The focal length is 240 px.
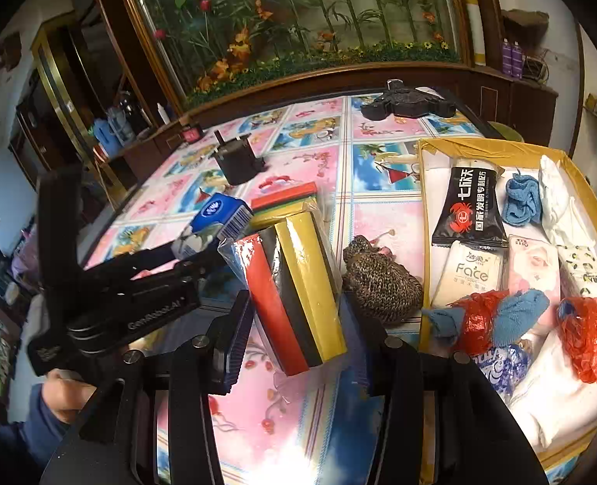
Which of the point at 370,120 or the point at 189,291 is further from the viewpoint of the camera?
the point at 370,120

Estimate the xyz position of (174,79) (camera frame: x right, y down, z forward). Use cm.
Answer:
(-79.9, -105.5, 113.1)

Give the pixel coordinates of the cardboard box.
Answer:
(426, 181)

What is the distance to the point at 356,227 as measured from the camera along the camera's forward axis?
0.235 m

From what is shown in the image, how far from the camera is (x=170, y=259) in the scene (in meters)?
0.207

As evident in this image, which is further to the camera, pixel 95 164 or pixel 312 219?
pixel 95 164

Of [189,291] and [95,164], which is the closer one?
[189,291]

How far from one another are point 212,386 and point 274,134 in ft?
1.585

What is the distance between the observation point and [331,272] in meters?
0.116

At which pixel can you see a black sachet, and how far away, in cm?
[469,208], 16.8 cm

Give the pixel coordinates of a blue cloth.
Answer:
(523, 200)

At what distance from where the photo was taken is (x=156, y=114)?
4.174ft

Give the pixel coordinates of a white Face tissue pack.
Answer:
[473, 274]

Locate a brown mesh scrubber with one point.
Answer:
(384, 286)

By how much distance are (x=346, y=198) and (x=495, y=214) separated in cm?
16.4

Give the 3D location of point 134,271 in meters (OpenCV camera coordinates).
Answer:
(-0.146, 0.026, 0.176)

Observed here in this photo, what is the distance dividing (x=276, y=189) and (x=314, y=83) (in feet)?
3.425

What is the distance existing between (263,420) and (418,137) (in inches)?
16.06

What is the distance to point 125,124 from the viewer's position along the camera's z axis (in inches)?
49.53

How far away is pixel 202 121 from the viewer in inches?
50.29

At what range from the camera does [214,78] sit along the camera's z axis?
111.8 centimetres

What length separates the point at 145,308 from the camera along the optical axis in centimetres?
10.3
